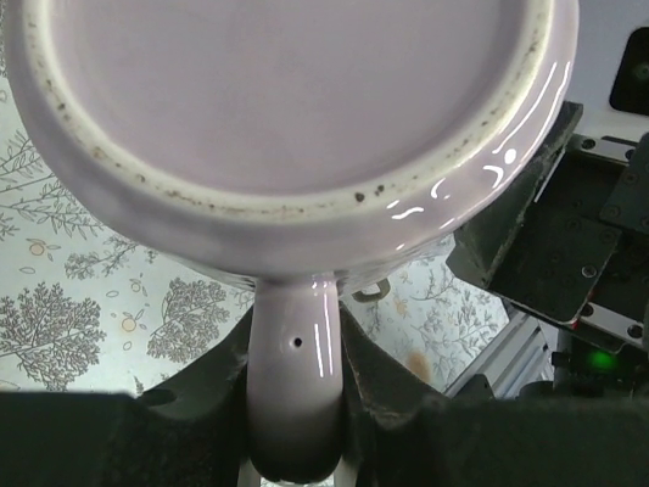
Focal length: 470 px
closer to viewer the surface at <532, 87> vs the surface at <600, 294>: the surface at <532, 87>
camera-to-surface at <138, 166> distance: 7.1 centimeters
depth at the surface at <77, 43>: 7.6 centimeters
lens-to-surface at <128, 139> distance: 7.3 centimeters
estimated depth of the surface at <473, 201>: 7.4 centimeters
